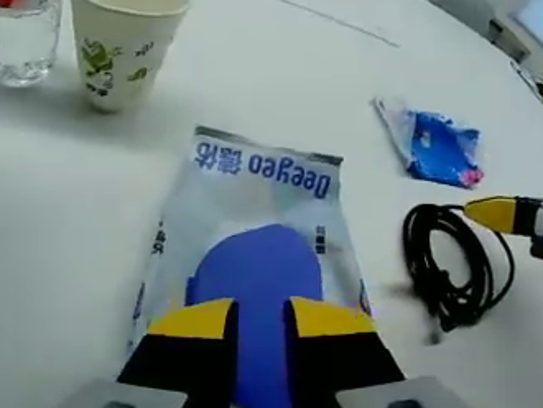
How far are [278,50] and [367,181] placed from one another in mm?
173

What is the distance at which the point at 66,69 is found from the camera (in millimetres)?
209

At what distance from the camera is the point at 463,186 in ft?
1.13

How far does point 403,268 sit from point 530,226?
11.0 cm

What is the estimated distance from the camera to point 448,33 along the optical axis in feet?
2.64

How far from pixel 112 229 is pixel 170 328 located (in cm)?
10.0

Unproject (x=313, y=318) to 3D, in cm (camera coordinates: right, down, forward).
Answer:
(1.3, 3.5, 10.3)

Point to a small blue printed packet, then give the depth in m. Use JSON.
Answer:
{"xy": [433, 145], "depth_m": 0.345}

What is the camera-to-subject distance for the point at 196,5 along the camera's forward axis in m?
0.33

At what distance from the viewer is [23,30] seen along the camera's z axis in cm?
14.9

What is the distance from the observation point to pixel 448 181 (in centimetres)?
33.3

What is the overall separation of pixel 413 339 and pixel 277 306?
0.351 ft

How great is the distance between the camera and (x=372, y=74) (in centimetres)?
40.5

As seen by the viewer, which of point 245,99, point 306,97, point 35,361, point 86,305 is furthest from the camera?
point 306,97

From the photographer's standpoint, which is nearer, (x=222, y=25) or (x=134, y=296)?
(x=134, y=296)

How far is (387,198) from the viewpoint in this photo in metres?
0.28

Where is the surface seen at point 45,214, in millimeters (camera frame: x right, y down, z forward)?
(-118, 10, 156)

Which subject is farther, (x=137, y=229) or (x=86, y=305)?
(x=137, y=229)

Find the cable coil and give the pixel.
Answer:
[450, 264]
